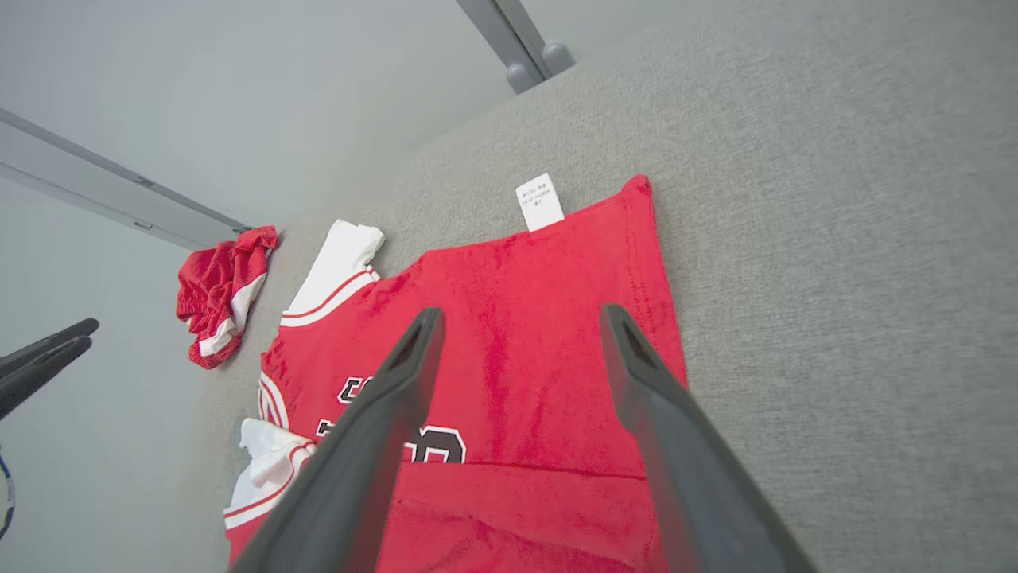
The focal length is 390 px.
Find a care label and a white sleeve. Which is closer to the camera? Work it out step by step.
Care label: pixel (535, 193), depth ≈ 26.9 cm
White sleeve: pixel (340, 273), depth ≈ 39.1 cm
Compare the depths: 26.9 < 39.1
Answer: care label
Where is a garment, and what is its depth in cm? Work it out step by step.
Location: (220, 275)
Edge pixels: (189, 358), (235, 241)
Size in pixels = √((235 - 189)² + (358 - 241)²) = 126 px
True size ≈ 18.4 cm
Distance from the camera = focal length · true size / size in pixels = 390 · 18.4 / 126 = 57.0 cm
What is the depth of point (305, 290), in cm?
43.8
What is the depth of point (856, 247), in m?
0.174
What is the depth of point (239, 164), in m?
0.930
